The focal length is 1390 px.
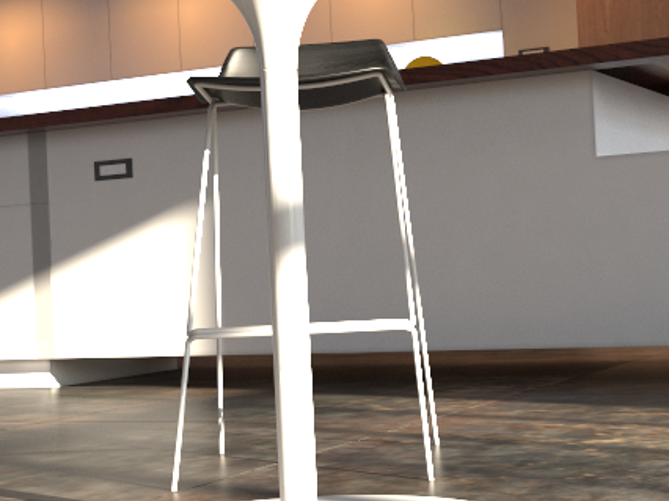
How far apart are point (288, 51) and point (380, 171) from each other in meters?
2.43

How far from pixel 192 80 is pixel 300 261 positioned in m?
0.64

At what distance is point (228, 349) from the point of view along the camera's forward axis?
4.60 metres

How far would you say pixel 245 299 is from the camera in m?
4.57

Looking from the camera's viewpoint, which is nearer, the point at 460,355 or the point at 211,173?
the point at 211,173

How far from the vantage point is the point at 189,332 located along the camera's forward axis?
2.50 metres

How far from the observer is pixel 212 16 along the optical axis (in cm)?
778

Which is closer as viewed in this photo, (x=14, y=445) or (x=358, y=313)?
(x=14, y=445)

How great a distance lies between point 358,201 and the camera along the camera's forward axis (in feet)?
14.3

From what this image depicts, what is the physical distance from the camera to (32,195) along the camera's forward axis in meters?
4.98

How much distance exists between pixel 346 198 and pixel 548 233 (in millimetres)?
683

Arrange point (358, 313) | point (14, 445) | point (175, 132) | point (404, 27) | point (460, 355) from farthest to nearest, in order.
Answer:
point (404, 27), point (460, 355), point (175, 132), point (358, 313), point (14, 445)

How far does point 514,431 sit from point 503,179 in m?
1.29

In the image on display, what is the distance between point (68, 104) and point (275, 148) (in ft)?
22.6

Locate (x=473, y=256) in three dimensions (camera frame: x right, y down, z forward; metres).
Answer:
(0.42, 0.02, 4.19)

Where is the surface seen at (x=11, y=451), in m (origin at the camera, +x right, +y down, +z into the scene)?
(-0.72, 0.45, 3.13)

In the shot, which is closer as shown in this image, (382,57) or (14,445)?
(382,57)

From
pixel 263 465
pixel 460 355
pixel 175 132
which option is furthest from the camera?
pixel 460 355

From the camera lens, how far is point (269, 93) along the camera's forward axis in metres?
1.91

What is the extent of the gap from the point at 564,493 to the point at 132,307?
9.29ft

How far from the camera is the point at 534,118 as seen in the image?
4087 mm

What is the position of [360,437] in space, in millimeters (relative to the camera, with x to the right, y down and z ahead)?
(57, 407, 3036)

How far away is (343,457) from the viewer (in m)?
2.72
